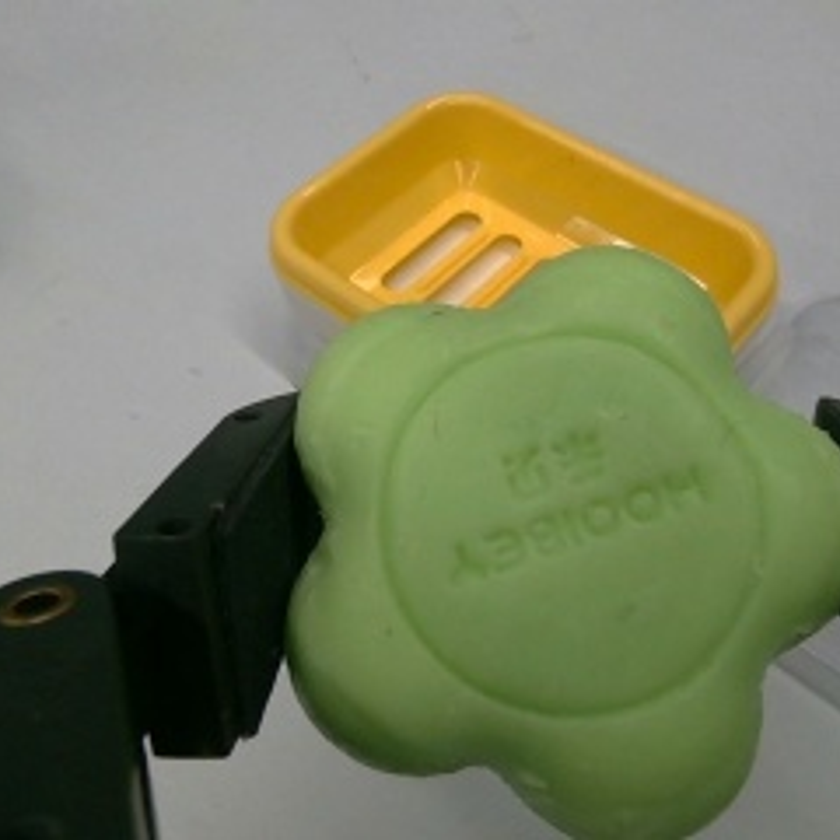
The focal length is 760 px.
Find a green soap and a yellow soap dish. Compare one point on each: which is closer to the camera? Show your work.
Green soap: at (596, 533), depth ≈ 6.9 cm
Yellow soap dish: at (467, 194), depth ≈ 26.1 cm
Compare the depths: 6.9 < 26.1
Closer to the camera: green soap
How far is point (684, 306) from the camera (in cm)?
7.5
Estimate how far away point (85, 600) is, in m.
0.064
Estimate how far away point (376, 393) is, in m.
0.073
